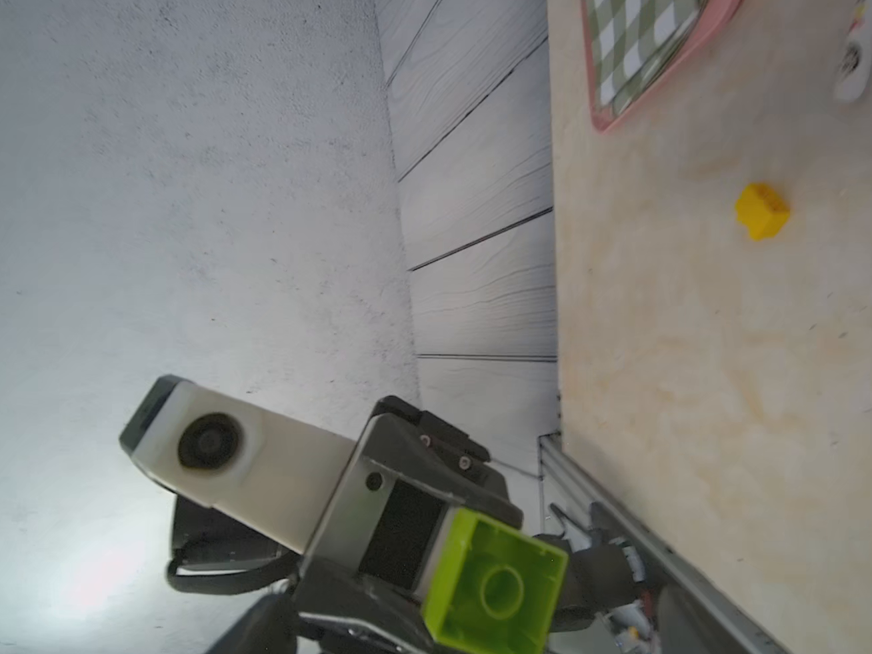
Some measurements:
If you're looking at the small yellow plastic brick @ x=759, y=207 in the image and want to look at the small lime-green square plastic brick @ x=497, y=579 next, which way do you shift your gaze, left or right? left
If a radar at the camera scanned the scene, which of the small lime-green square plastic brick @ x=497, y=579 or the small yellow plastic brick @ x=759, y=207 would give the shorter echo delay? the small lime-green square plastic brick
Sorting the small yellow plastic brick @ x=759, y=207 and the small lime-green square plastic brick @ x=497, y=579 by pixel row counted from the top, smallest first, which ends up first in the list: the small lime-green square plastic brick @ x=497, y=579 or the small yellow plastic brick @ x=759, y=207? the small yellow plastic brick
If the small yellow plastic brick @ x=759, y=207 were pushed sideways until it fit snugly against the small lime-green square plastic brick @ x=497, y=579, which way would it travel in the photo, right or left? left
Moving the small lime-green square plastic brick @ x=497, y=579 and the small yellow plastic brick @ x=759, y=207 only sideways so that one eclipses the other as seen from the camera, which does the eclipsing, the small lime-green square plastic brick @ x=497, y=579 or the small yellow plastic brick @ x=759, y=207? the small lime-green square plastic brick
